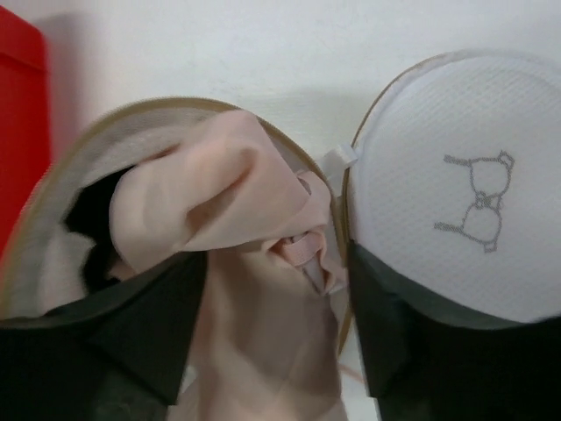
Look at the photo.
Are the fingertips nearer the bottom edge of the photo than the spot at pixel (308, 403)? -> No.
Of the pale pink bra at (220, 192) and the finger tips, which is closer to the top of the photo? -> The pale pink bra at (220, 192) is nearer the top of the photo than the finger tips.
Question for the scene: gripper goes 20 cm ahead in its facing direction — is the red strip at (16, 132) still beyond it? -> no
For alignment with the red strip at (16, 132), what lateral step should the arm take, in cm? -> Centering the tool tip on the red strip at (16, 132) calls for a sideways translation of 19.9 cm to the left.
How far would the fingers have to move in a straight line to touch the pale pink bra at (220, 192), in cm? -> The pale pink bra at (220, 192) lies roughly 4.6 cm from the fingertips.
